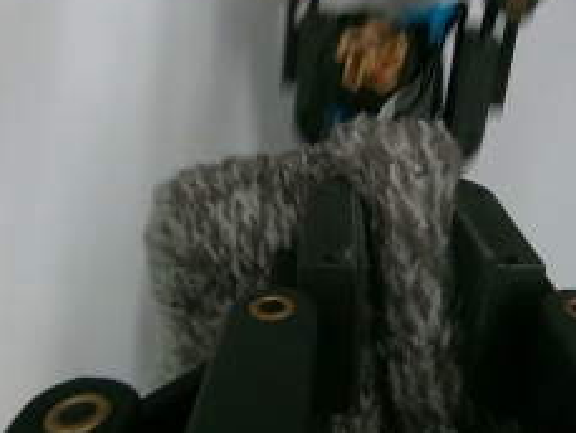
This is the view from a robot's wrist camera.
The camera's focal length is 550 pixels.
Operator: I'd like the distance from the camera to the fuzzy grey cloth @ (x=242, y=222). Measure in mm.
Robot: 98mm
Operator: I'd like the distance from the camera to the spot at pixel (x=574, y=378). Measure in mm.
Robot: 59mm
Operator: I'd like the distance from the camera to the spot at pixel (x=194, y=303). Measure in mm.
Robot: 98mm
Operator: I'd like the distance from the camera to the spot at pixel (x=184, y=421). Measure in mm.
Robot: 70mm
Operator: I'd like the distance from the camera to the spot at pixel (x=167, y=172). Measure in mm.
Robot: 195mm
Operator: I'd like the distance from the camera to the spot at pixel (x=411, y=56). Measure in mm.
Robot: 137mm
